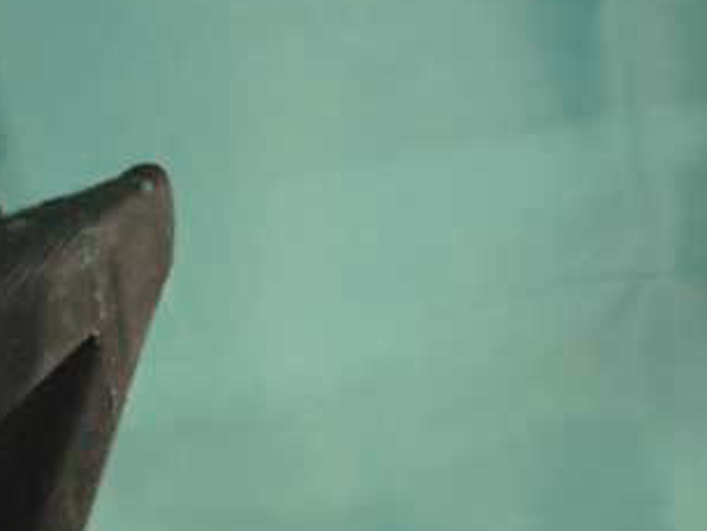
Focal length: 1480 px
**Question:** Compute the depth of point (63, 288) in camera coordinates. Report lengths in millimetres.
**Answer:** 133 millimetres

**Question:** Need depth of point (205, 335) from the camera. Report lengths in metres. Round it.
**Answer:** 0.45 metres

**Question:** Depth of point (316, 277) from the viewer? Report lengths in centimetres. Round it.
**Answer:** 44 centimetres

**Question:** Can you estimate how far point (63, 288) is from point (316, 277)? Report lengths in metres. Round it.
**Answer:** 0.31 metres

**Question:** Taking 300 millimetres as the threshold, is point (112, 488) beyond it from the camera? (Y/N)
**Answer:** Y

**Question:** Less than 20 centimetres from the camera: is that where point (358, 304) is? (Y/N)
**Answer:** N

